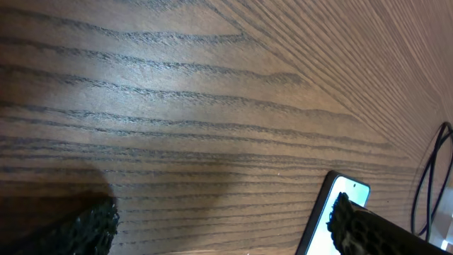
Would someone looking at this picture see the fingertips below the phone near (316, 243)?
Nope.
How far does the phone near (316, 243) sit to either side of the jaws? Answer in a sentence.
For the fingers to line up with the phone near (316, 243), the hand should shift 3.0 inches to the right.
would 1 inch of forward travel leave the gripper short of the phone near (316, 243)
yep
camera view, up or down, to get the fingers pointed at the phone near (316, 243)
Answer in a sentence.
In image space, the end effector points at the phone near (316, 243) after moving down.
